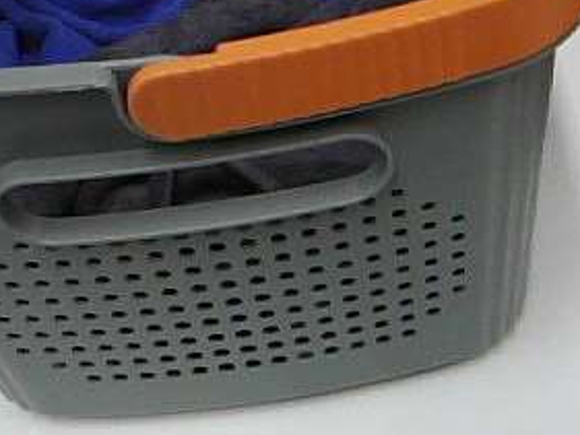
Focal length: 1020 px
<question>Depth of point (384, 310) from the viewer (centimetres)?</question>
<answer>about 37.8 cm</answer>
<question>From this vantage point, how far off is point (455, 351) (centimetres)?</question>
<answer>about 40.8 cm</answer>
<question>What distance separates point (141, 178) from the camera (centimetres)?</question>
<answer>about 37.3 cm</answer>
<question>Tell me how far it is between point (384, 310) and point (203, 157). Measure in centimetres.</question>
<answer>about 11.2 cm</answer>
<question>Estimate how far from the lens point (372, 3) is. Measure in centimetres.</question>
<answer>about 46.5 cm</answer>
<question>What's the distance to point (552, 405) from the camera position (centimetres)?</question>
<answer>about 40.2 cm</answer>
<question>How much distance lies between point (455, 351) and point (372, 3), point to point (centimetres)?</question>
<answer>about 16.5 cm</answer>
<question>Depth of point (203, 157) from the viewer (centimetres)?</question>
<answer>about 29.9 cm</answer>
